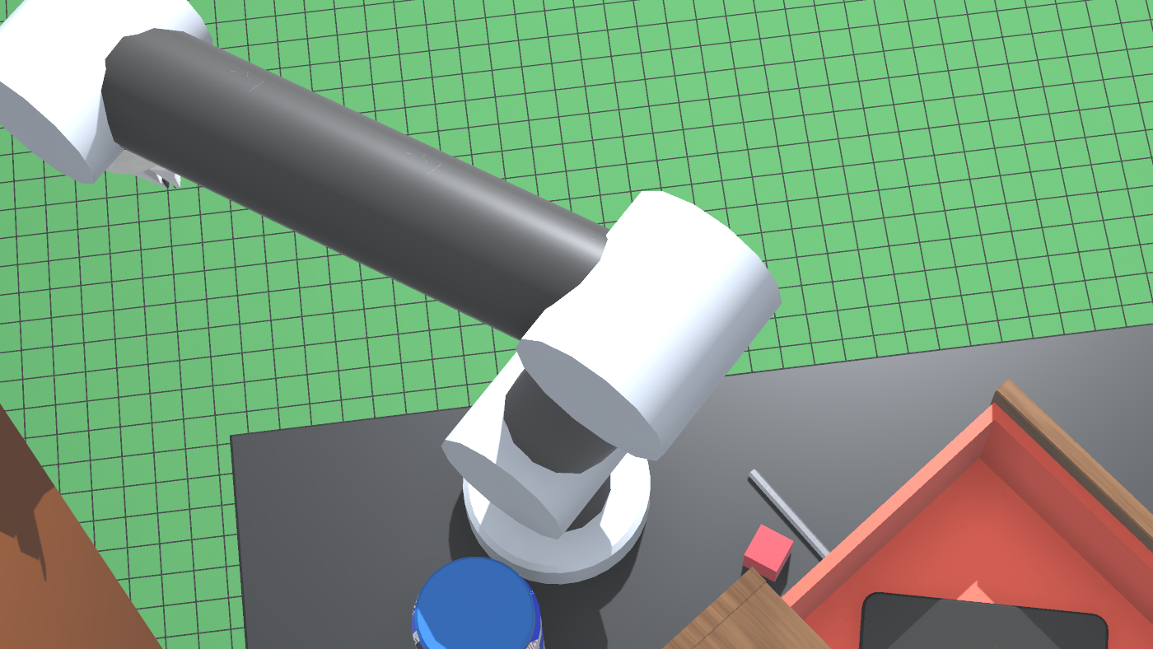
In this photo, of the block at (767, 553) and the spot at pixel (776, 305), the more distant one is the block at (767, 553).
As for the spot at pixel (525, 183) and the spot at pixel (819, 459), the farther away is the spot at pixel (525, 183).
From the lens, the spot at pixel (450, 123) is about 9 ft away.
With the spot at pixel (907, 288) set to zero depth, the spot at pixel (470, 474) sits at -3 ft.
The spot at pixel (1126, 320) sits 9 ft from the camera.
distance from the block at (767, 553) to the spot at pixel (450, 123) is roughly 4 ft
